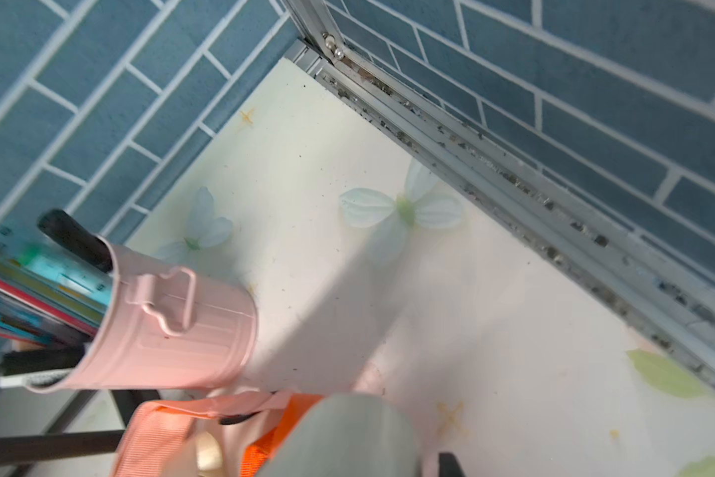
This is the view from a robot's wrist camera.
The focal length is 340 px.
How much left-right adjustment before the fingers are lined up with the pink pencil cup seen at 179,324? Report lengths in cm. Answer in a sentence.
In the left-right direction, the pink pencil cup seen at 179,324 is displaced from the claw by 15.7 cm left.
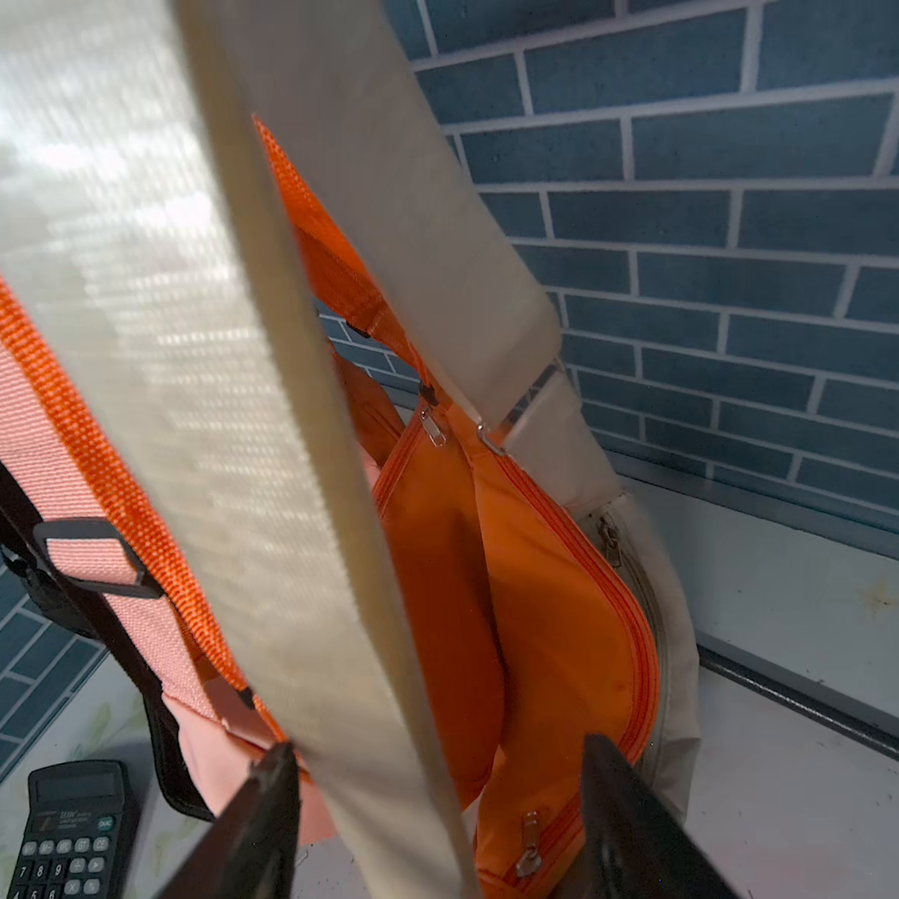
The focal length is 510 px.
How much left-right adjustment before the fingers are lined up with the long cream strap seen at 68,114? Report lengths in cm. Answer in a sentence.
In the left-right direction, the long cream strap seen at 68,114 is displaced from the claw by 3.5 cm left.
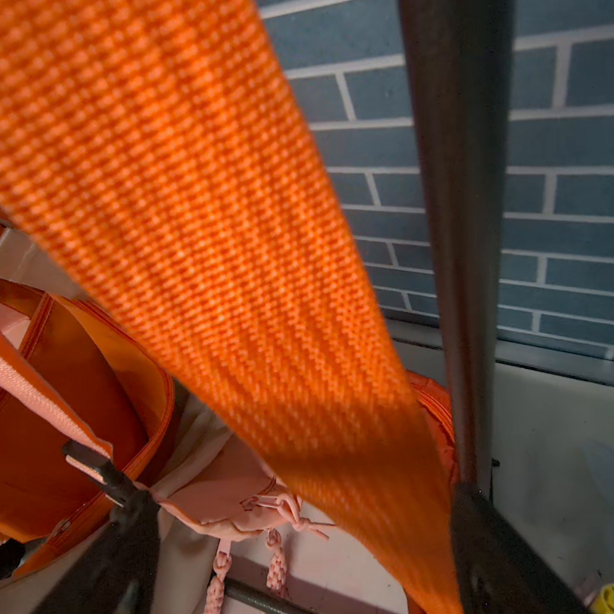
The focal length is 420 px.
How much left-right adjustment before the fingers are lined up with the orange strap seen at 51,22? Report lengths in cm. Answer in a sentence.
In the left-right direction, the orange strap seen at 51,22 is displaced from the claw by 2.8 cm left.
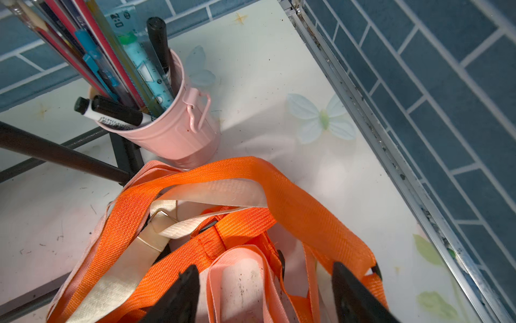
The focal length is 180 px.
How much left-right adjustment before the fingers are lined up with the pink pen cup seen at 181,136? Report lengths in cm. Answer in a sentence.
In the left-right direction, the pink pen cup seen at 181,136 is displaced from the claw by 8.7 cm left.
